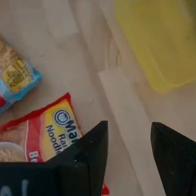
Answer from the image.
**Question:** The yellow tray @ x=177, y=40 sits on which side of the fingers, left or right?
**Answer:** Right

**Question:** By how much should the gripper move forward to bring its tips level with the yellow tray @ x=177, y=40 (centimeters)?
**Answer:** 22.0 centimeters

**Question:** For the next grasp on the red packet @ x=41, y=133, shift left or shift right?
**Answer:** Left

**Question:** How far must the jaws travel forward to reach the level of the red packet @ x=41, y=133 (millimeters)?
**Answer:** 90 millimeters

